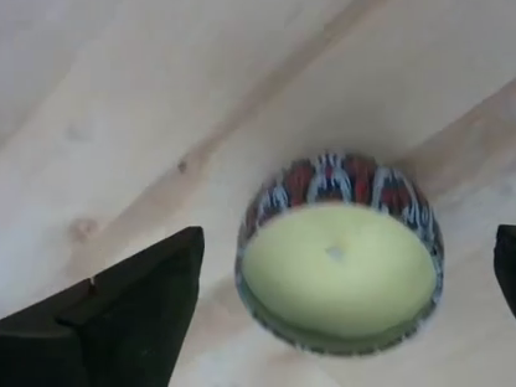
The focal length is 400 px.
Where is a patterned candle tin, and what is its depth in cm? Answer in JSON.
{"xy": [335, 176], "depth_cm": 11.6}
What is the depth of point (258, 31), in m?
0.121
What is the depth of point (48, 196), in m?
0.168
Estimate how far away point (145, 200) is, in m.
0.159
